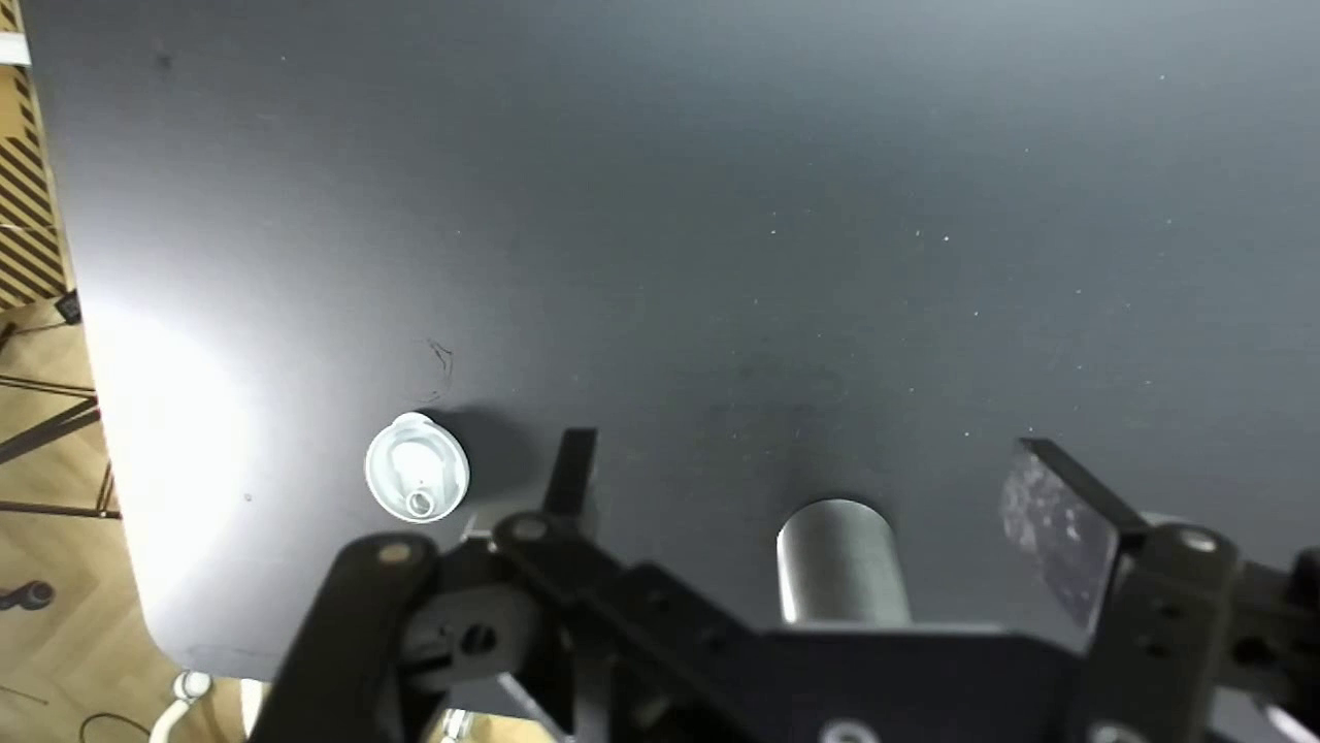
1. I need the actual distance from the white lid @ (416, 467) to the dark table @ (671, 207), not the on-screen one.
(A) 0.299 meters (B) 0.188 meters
(A) 0.299 meters
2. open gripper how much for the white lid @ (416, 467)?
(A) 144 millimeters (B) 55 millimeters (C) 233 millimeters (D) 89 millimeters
(D) 89 millimeters
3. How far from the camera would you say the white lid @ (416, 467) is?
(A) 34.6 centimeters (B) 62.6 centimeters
(B) 62.6 centimeters
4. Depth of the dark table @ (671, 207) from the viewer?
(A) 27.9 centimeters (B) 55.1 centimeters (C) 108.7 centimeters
(B) 55.1 centimeters
